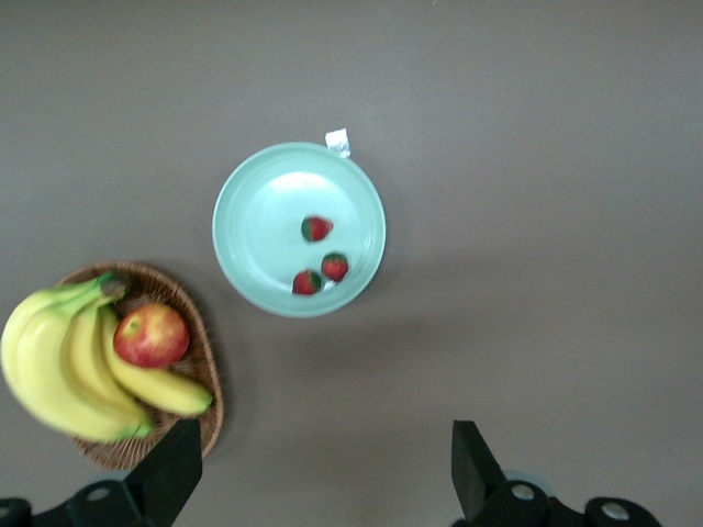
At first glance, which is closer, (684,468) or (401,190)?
(401,190)

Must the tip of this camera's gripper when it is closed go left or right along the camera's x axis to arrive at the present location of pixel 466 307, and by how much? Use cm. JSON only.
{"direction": "right", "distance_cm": 14.7}

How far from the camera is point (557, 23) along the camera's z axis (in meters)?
0.467

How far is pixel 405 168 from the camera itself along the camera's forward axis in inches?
19.56

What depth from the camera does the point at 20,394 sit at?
1.395 feet

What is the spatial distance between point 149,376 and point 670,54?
27.27 inches

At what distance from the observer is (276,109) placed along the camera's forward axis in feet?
1.600

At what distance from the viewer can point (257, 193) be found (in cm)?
49.9

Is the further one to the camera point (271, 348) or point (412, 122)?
point (271, 348)

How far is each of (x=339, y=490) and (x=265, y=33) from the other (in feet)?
1.892

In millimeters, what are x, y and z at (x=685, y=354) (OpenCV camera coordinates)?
(417, 108, 531)

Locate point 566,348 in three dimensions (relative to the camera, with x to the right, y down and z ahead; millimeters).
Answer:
(265, 101, 532)

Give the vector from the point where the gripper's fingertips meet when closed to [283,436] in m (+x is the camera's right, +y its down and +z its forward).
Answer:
(-0.083, 0.159, 0.394)

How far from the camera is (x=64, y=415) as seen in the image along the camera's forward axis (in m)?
0.434

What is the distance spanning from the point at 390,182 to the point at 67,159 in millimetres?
384

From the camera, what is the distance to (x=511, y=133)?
1.600ft

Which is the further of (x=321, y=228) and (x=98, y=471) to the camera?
(x=98, y=471)

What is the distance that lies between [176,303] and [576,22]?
55.6 cm

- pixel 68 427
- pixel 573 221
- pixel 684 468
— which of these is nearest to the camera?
pixel 68 427

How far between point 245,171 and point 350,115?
13.6cm

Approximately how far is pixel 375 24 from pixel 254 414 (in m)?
0.493

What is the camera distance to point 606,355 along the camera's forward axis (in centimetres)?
53.3

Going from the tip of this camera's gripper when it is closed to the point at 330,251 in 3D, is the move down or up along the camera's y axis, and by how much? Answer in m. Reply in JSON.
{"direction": "up", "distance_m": 0.082}

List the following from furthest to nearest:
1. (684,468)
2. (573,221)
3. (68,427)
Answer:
(684,468) → (573,221) → (68,427)

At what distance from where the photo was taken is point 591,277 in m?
0.516

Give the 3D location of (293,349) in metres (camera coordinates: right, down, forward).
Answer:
(-0.077, 0.103, 0.537)

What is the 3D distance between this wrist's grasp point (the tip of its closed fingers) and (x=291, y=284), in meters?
0.359
